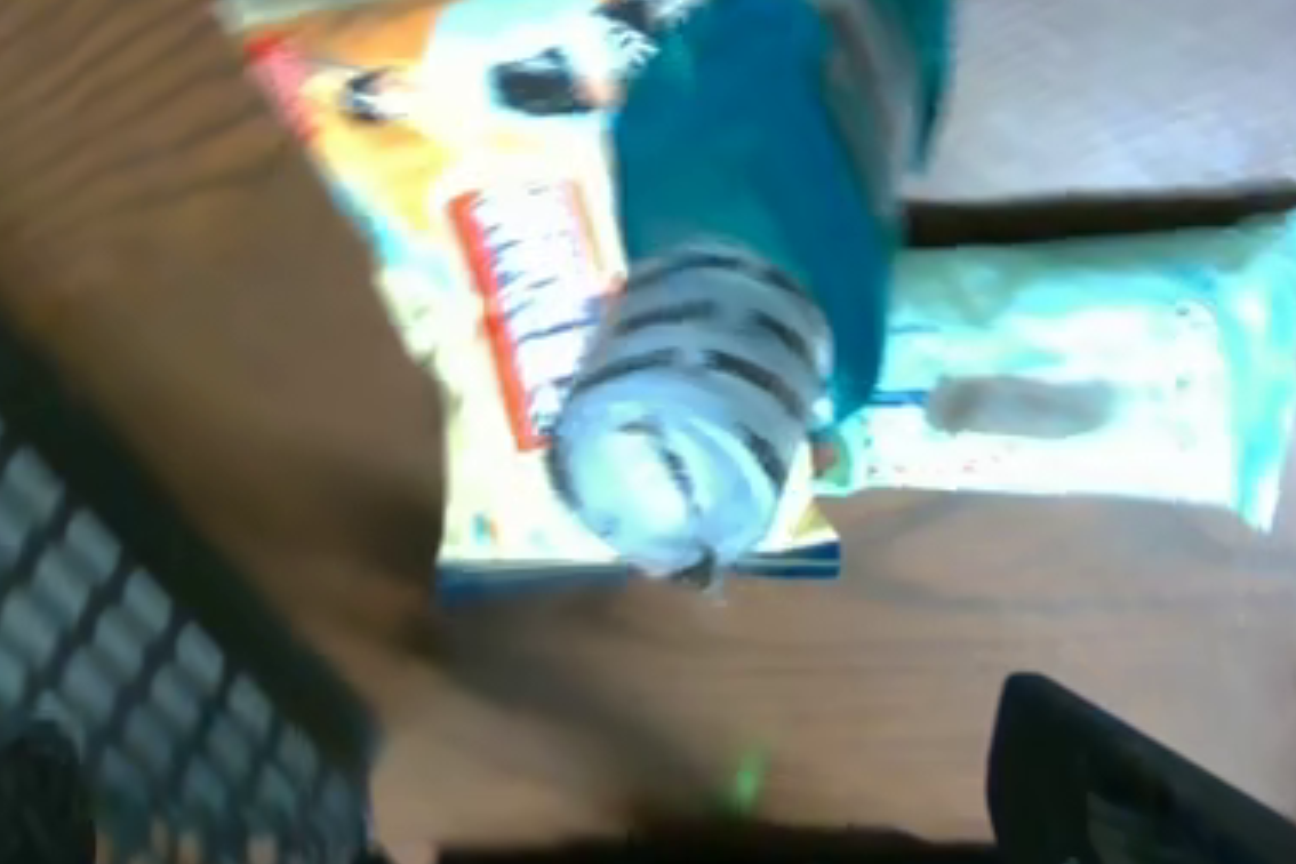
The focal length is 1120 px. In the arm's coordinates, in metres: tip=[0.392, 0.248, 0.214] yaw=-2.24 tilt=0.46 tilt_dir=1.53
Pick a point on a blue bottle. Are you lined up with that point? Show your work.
Blue bottle: pixel (786, 90)
Going straight down, the gripper lands at: (696, 377)
Offset right in the picture ≈ -0.002 m
Offset up in the picture ≈ 0.017 m
Picture right, in the arm's axes = (cos(yaw), sin(yaw)) = (cos(-2.24), sin(-2.24)) = (-0.620, -0.784)
Picture up, in the arm's axes = (-sin(yaw), cos(yaw)) = (0.784, -0.620)
Move = offset right × picture right + offset up × picture up = -0.002 × (-0.620, -0.784) + 0.017 × (0.784, -0.620) = (0.015, -0.009) m
Target = tip + move = (0.392, 0.248) + (0.015, -0.009) = (0.407, 0.239) m
Length of the move = √(0.015² + (-0.009)²) = 0.017 m
Lined up (within 0.02 m)? 0.017 < 0.02, so yes
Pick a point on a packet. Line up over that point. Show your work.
Packet: pixel (444, 39)
Going straight down, the gripper lands at: (696, 377)
Offset right in the picture ≈ -0.096 m
Offset up in the picture ≈ -0.021 m (measured in the arm's xy plane; from this camera angle, the point appears above the landing spot)
Picture right, in the arm's axes = (cos(yaw), sin(yaw)) = (cos(-2.24), sin(-2.24)) = (-0.620, -0.784)
Picture up, in the arm's axes = (-sin(yaw), cos(yaw)) = (0.784, -0.620)
Move = offset right × picture right + offset up × picture up = -0.096 × (-0.620, -0.784) + (-0.021) × (0.784, -0.620) = (0.043, 0.088) m
Target = tip + move = (0.392, 0.248) + (0.043, 0.088) = (0.435, 0.336) m
Length of the move = √(0.043² + 0.088²) = 0.098 m
Lined up to begin with (within 0.02 m)? 0.098 ≥ 0.02, so no
